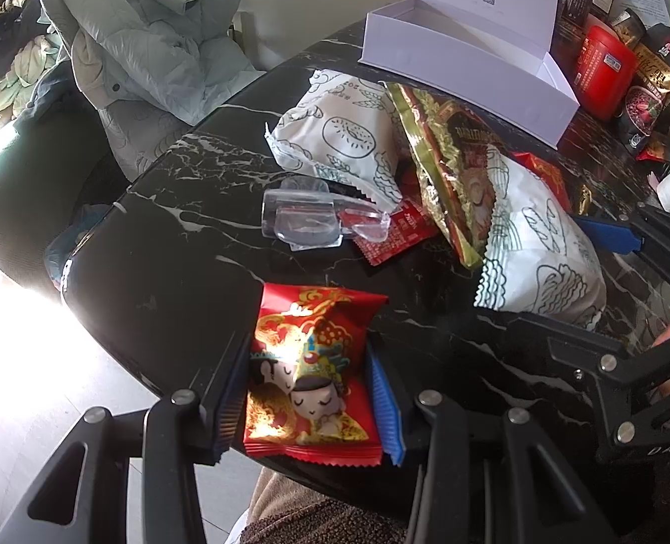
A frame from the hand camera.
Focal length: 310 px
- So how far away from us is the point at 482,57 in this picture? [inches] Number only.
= 8.0
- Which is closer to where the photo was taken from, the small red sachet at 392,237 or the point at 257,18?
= small red sachet at 392,237
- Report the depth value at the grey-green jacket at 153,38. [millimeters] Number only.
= 399
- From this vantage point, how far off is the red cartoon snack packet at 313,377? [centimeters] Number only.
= 9.6
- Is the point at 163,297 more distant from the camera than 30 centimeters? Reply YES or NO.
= NO
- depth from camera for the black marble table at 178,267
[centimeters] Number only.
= 14.1
